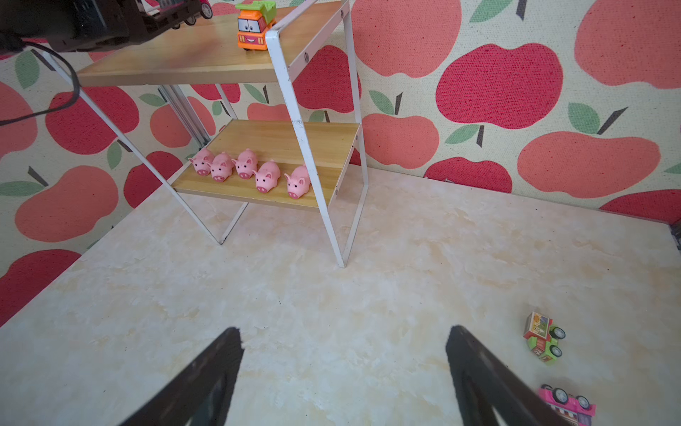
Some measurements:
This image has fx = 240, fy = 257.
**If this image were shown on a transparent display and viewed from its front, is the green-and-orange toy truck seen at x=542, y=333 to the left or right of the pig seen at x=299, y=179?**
right

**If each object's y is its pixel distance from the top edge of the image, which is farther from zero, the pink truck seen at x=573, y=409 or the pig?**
the pink truck

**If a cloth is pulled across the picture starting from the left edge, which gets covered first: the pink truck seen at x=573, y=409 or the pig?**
the pig

